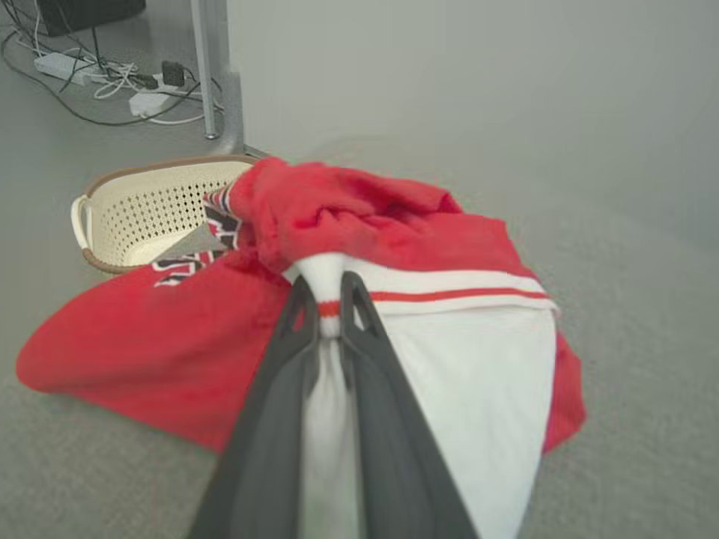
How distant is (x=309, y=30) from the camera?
24.18 inches

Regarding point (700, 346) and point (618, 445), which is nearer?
point (618, 445)

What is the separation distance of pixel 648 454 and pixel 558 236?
15.6cm

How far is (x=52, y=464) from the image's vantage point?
136 mm

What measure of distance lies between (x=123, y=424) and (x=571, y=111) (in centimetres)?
60.7

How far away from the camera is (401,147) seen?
1.160 feet

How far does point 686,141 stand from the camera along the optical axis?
47.5 cm

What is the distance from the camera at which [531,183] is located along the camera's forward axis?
13.17 inches

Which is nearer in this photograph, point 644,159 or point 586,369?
point 586,369

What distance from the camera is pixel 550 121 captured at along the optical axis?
534 millimetres

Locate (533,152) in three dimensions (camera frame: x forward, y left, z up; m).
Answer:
(0.570, -0.265, 0.180)

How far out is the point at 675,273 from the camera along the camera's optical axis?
272mm

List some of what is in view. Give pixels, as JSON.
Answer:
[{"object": "basket", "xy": [159, 209]}, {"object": "power strip", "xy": [61, 67]}, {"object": "garment", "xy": [384, 225]}]

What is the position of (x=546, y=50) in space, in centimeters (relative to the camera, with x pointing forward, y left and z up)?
(48.4, -24.7, 29.0)

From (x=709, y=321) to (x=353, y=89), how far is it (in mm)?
588

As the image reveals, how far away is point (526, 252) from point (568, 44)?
38.2cm

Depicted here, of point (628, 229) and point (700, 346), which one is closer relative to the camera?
point (700, 346)

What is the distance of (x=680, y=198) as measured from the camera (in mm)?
518
